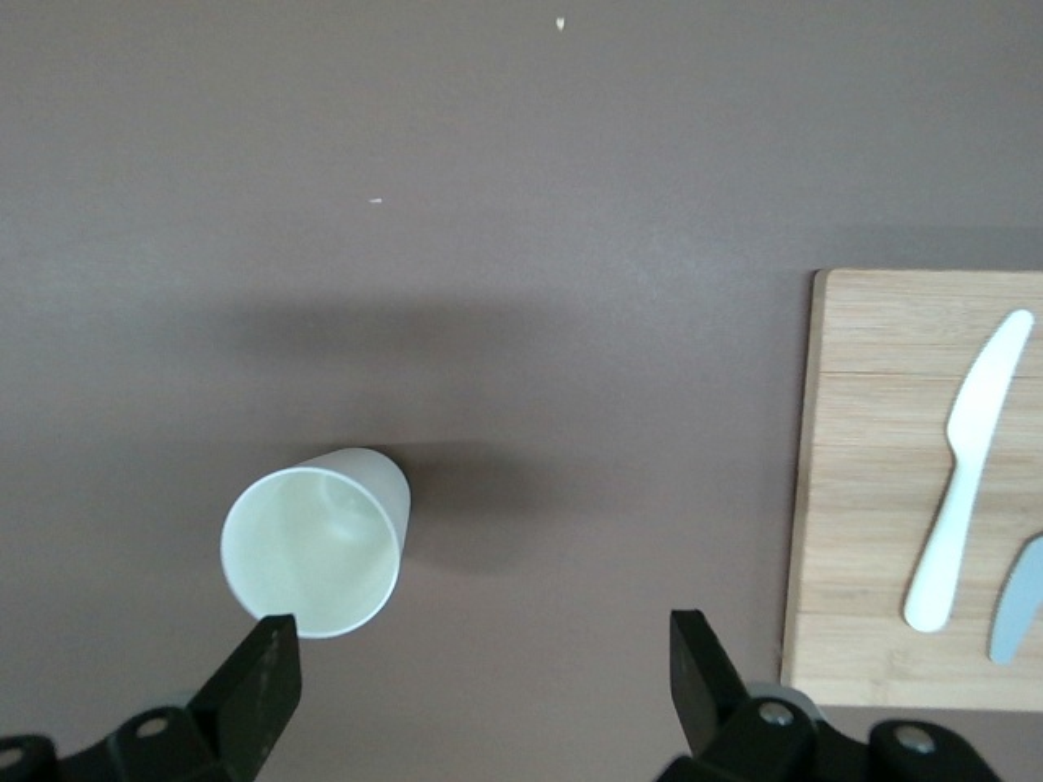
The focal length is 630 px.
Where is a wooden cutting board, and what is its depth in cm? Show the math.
Pixel: (900, 338)
Opposite edges: (912, 706), (919, 271)
Size in the image = √((919 − 912)² + (706 − 271)²) = 435 px
Real size ≈ 23.5 cm
Distance = focal length × real size ÷ size in the image = 630 × 23.5 ÷ 435 = 34.0 cm
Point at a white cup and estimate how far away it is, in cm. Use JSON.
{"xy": [313, 538], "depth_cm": 32.3}
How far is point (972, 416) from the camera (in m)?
0.316
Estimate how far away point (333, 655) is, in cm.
35.6
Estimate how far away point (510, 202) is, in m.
0.320
